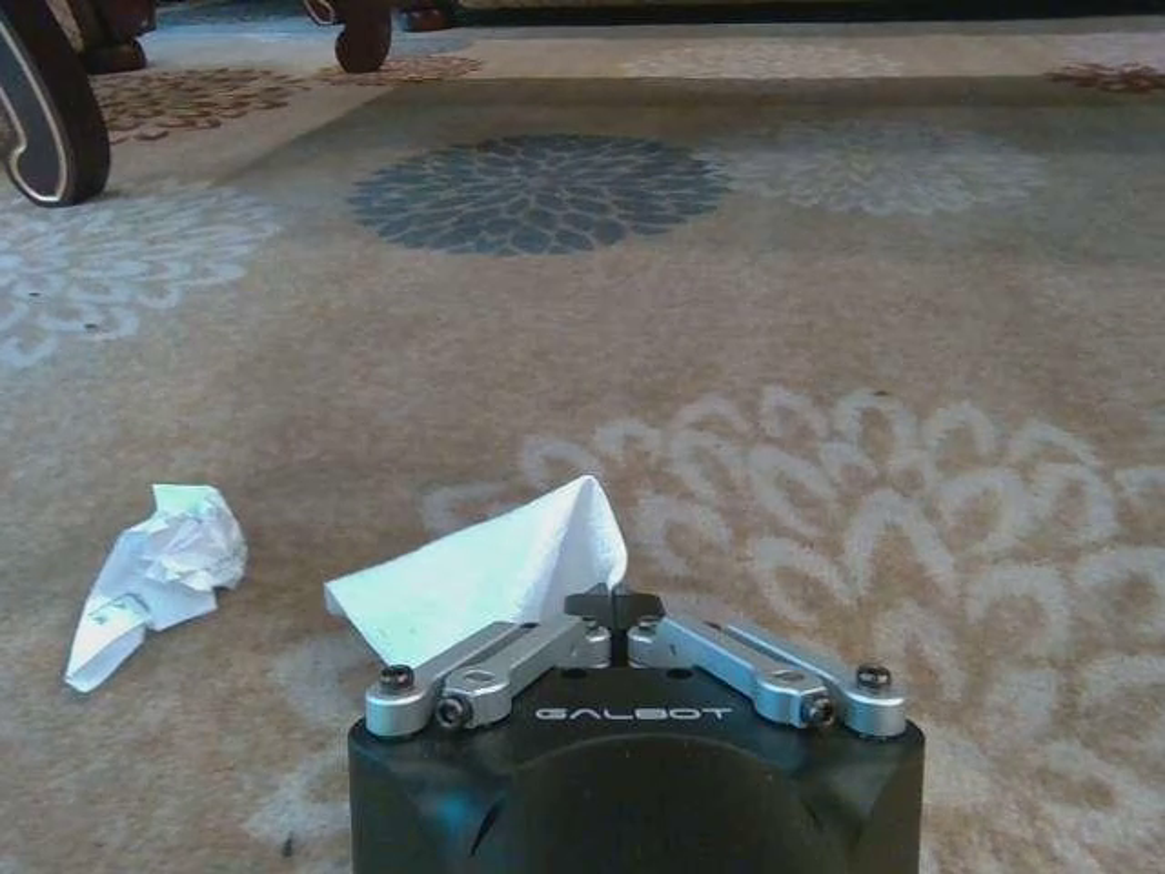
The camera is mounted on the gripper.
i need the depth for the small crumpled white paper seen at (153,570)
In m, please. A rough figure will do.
0.27 m, roughly.
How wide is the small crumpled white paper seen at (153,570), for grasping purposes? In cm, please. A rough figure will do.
4 cm
